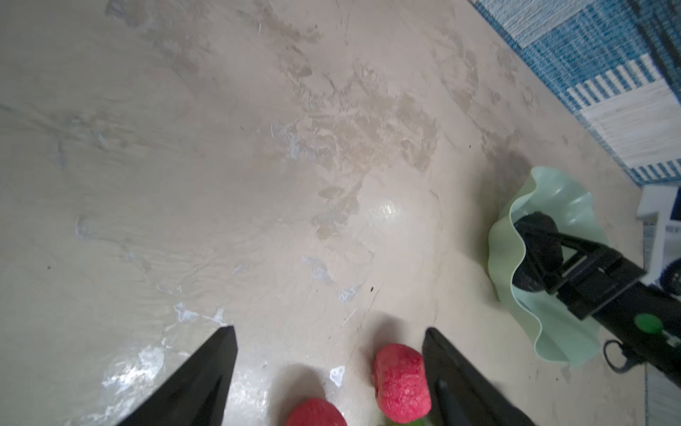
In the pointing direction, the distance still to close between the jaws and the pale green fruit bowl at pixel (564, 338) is 13.9 cm.
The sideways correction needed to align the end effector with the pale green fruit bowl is 30.8 cm right.
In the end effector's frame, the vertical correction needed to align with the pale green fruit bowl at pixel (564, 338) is 19.3 cm down.
